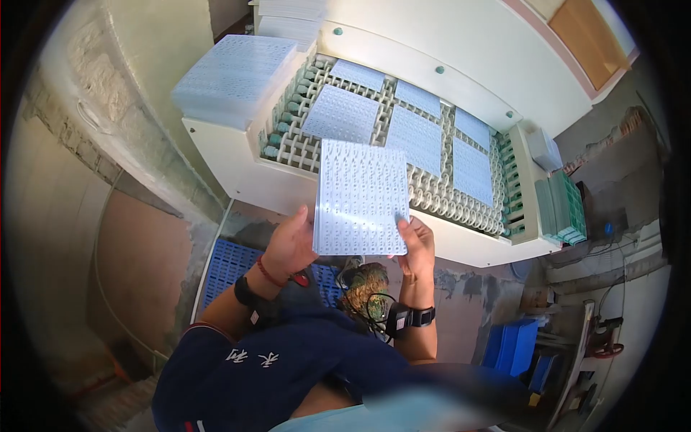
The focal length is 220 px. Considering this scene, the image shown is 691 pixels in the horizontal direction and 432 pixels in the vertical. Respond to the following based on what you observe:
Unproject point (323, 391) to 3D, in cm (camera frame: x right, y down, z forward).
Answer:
(-1.7, 19.9, 17.8)

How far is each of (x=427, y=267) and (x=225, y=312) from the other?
35.4 cm

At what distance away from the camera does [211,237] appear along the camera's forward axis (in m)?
1.15

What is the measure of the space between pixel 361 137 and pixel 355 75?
230 millimetres

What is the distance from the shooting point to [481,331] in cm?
132.7

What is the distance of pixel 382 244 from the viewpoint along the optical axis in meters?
0.33

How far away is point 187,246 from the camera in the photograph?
1.12 m

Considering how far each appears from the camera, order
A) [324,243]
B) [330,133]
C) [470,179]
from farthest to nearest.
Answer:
[470,179], [330,133], [324,243]

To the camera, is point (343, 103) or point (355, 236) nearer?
point (355, 236)

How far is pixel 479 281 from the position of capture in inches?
57.64

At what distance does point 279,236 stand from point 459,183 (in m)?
0.45

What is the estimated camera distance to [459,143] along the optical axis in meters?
0.54

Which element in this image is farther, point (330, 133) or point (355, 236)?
point (330, 133)

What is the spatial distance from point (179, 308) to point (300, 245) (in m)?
1.25

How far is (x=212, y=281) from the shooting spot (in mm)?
1078

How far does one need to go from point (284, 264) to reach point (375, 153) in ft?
0.75

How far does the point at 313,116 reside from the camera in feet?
1.53

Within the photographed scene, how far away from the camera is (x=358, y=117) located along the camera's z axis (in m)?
0.49

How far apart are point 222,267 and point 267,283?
989mm

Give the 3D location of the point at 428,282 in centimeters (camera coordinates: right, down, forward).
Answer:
(15.3, 12.7, 34.2)

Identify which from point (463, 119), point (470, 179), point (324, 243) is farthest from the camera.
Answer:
point (463, 119)

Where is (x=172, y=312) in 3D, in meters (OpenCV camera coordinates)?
(-1.022, 0.634, 0.951)
